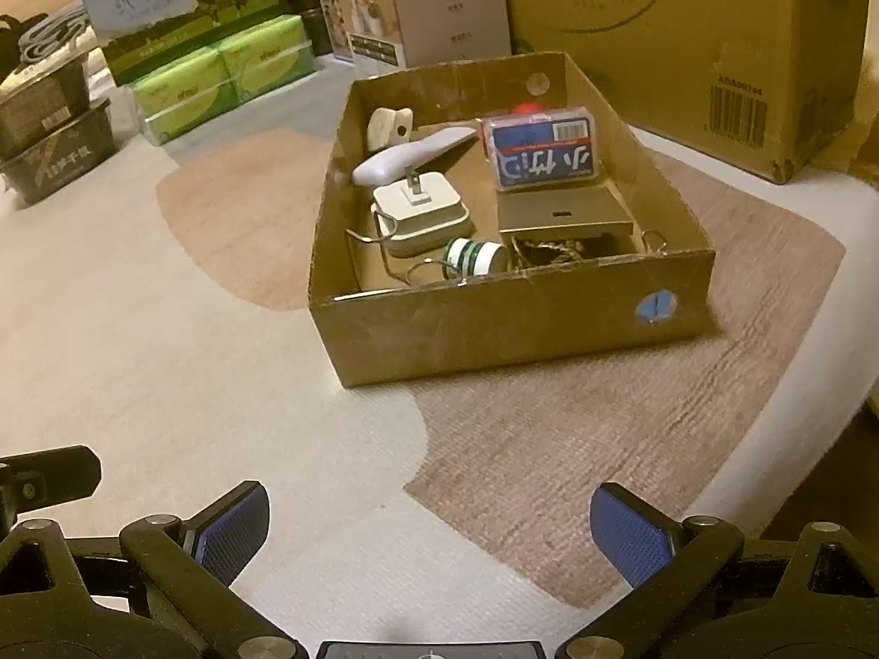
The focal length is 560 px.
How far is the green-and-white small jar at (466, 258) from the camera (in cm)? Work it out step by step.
True size ≈ 4.0 cm
Edges: (443, 256), (509, 263)
Apparent size = √((509 - 443)² + (263 - 256)²) = 66 px
Distance = focal length · true size / apparent size = 560 · 4.0 / 66 = 33.9 cm
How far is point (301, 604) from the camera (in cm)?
23.1
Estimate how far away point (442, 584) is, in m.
0.228
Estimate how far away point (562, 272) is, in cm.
26.0
